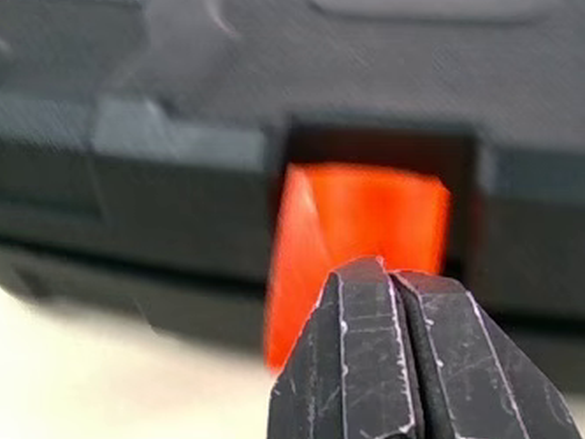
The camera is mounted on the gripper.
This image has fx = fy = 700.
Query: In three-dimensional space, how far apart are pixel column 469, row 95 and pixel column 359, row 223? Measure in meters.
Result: 0.032
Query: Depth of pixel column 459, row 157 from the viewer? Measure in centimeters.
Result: 11.9
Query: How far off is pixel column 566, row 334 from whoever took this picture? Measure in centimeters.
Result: 12.6
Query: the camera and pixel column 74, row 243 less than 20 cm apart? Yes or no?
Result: Yes.
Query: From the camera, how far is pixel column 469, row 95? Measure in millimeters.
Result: 126
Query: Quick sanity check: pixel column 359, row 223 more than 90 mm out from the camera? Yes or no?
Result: Yes.
